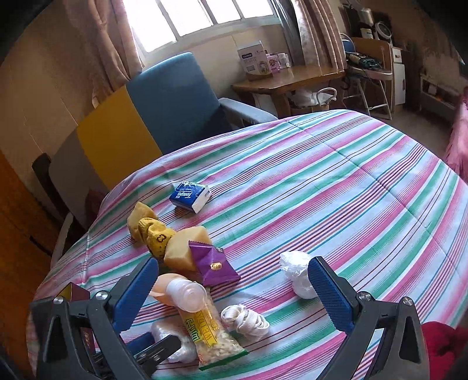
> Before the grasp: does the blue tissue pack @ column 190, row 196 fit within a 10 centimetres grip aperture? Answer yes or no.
yes
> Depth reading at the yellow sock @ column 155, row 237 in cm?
about 25.5 centimetres
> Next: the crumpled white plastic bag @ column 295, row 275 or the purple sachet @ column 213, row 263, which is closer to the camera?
the crumpled white plastic bag
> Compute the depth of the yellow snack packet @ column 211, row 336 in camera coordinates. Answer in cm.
about 15.2 centimetres
